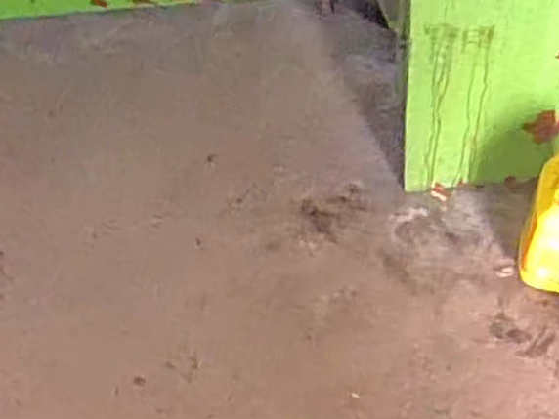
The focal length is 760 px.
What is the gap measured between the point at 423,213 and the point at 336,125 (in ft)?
1.151

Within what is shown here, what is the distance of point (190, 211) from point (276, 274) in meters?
0.276

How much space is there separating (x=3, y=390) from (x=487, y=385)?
2.996 ft

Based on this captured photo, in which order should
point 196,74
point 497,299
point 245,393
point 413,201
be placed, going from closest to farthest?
point 245,393, point 497,299, point 413,201, point 196,74

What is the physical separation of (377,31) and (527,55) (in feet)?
1.764

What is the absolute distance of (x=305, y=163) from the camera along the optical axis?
184.7 cm

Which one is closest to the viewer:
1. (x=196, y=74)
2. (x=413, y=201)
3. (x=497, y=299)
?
(x=497, y=299)

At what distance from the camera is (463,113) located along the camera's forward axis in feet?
5.374

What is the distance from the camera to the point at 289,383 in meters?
1.404

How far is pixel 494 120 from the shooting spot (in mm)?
1657

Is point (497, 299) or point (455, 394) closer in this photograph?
point (455, 394)

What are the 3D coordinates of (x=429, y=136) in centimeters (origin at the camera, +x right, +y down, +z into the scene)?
(33.2, -16.2, 167.7)

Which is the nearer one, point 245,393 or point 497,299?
point 245,393

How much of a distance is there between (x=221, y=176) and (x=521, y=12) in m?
0.822

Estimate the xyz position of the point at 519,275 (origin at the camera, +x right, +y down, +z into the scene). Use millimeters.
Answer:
(499, 138, 1578)

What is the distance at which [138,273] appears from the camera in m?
1.593

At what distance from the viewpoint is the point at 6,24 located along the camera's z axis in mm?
2216

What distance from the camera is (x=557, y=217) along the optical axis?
4.731ft

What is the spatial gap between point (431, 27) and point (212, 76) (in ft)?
2.201

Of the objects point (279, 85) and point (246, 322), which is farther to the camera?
point (279, 85)

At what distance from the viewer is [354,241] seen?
1.678 meters

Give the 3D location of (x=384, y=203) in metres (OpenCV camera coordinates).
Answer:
(0.244, -0.014, 1.765)

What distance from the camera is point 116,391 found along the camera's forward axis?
1449mm
